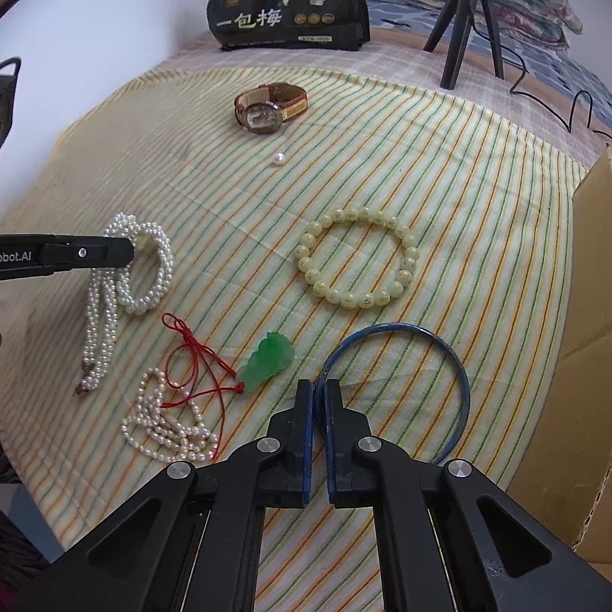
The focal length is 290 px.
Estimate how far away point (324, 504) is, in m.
0.107
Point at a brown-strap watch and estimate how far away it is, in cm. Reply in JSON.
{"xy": [269, 110], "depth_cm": 17.7}
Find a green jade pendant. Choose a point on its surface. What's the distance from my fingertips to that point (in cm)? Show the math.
Where the fingertips would meet: at (320, 392), depth: about 12.9 cm
Green jade pendant: at (267, 360), depth: about 12.9 cm
Ahead = object depth - fingertip depth = 12.9 - 12.9 = 0.0 cm
Right of the fingertips: about -2.4 cm
Down from the fingertips: about -1.5 cm
Distance = sqrt(ahead^2 + right^2 + down^2) = sqrt(0.0^2 + (-2.4)^2 + (-1.5)^2) = 2.8 cm
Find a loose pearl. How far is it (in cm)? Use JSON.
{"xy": [278, 158], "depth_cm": 17.2}
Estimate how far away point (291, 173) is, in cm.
16.9
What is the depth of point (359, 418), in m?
0.095
